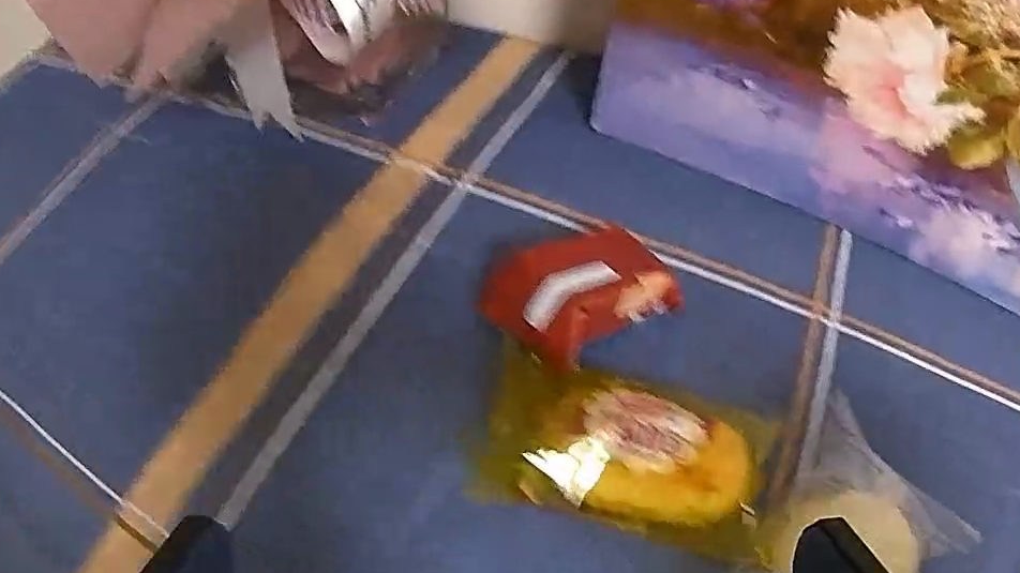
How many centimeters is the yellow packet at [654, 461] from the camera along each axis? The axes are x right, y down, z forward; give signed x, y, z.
(4.9, 4.4, 21.9)
